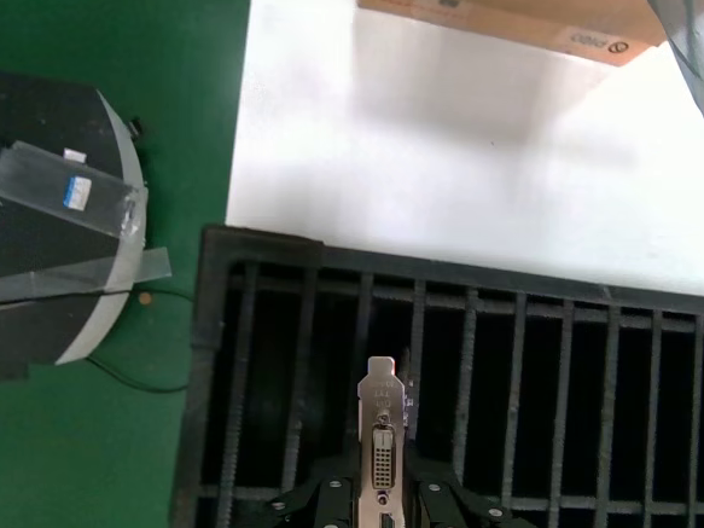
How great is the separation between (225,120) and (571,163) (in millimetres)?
846

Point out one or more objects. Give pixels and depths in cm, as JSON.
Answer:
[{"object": "crate ribs", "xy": [269, 257], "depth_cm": 29.4}, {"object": "bracket", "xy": [380, 451], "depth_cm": 13.3}]

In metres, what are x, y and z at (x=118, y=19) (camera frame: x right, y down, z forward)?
(-0.540, -0.566, 1.106)

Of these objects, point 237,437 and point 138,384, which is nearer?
point 237,437

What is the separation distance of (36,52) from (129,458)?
0.928 meters

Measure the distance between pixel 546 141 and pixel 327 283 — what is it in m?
0.325

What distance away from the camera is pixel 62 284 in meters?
0.805

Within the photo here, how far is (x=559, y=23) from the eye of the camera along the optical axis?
1.538ft

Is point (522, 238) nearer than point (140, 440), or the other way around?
point (522, 238)

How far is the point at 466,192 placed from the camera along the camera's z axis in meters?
0.480

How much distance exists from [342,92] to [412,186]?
0.374 feet

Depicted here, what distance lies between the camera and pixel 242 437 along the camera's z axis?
0.988ft

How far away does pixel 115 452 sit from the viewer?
101.7 centimetres

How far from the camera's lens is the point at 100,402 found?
40.19 inches

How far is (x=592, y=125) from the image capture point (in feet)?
1.690

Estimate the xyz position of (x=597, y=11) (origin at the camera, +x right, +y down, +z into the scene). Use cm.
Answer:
(23.0, -23.7, 44.5)

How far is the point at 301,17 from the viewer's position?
465 mm

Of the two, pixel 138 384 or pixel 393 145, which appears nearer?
pixel 393 145
